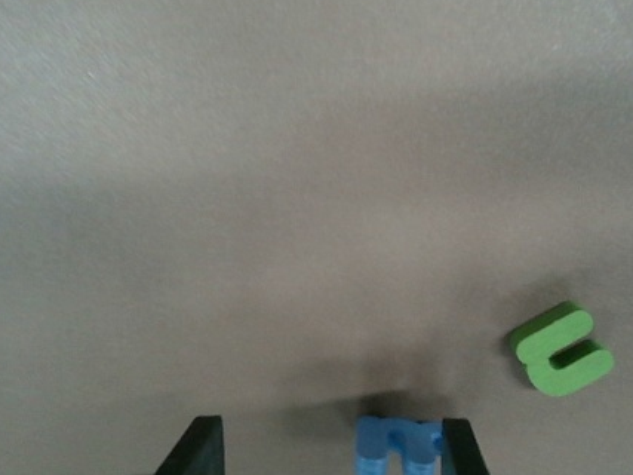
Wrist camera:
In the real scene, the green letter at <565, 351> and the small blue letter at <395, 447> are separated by 6 cm, point to point.
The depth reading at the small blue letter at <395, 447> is 17 cm.
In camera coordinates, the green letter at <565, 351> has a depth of 17 cm.
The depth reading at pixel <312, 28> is 15 cm.
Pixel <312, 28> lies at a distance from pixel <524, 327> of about 10 cm.
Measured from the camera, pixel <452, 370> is 17 cm away.
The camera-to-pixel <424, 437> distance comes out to 17 cm.
